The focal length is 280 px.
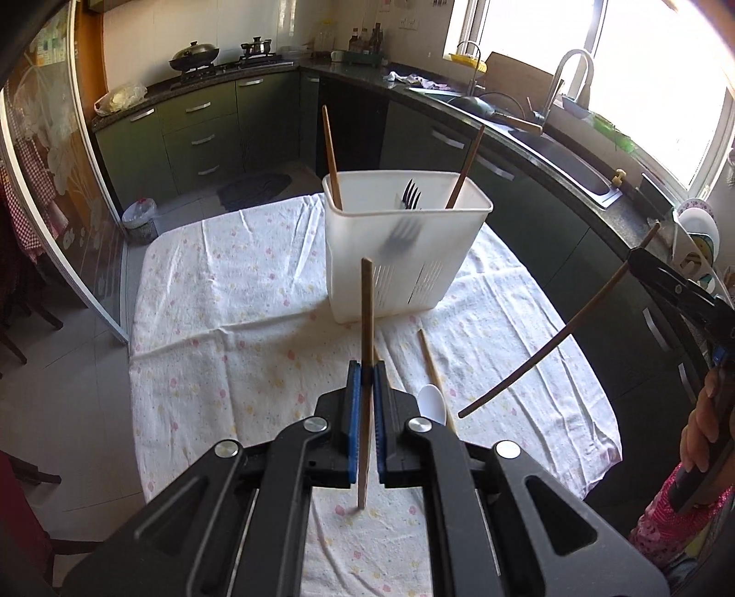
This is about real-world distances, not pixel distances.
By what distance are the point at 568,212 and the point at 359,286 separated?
58.5 cm

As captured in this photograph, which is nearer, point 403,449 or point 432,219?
point 403,449

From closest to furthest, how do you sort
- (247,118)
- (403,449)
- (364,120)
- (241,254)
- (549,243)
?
(403,449)
(241,254)
(549,243)
(364,120)
(247,118)

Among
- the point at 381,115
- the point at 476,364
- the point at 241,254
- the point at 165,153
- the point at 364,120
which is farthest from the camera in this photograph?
the point at 165,153

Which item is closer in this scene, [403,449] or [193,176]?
[403,449]

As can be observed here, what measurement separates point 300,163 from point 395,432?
207.1cm

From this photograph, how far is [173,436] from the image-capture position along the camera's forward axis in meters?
0.218

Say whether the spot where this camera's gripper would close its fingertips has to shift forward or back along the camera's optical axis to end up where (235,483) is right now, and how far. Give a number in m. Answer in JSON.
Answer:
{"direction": "back", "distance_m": 0.074}

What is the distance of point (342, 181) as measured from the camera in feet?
0.752

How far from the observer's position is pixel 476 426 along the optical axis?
26.4 cm

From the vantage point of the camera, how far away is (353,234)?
0.210 metres

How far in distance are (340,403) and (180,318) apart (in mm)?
306

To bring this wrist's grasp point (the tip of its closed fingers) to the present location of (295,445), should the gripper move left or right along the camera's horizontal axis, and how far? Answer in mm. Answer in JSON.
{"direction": "left", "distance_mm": 19}

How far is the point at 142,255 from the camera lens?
48.90 inches

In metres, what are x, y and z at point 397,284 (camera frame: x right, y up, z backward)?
(0.032, 0.017, -0.279)

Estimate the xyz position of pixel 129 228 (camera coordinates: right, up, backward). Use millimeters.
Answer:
(-1356, 418, -1168)

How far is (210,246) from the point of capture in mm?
375

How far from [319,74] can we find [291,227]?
1.272 meters

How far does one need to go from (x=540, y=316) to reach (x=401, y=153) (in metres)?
0.832

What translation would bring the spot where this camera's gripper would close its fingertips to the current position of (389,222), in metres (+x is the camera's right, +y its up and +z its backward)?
(0.018, 0.094, -0.077)

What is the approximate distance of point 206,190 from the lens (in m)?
1.560

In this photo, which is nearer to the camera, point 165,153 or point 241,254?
point 241,254

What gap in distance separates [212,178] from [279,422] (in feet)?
5.935

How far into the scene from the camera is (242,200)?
1.573 metres

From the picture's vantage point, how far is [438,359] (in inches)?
12.14

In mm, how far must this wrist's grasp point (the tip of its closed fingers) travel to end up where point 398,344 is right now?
187

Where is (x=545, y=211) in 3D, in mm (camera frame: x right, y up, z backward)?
(451, 225, -577)
